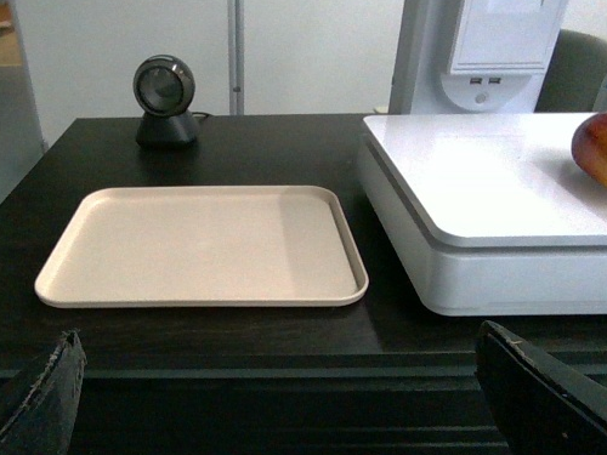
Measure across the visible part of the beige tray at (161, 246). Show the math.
True span ≈ 29.9 cm
Edge pixels: (54, 247), (354, 245)
Span in the image = √((354 − 54)² + (247 − 245)²) = 300 px
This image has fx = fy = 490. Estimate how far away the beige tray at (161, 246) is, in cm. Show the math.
Depth = focal length × true span ÷ span in the image = 490 × 29.9 ÷ 300 = 48.8 cm
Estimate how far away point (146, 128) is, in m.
0.742
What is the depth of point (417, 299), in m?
0.426
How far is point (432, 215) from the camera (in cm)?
37.9
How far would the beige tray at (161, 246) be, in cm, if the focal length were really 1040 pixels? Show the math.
Depth = focal length × true span ÷ span in the image = 1040 × 29.9 ÷ 300 = 103.7 cm
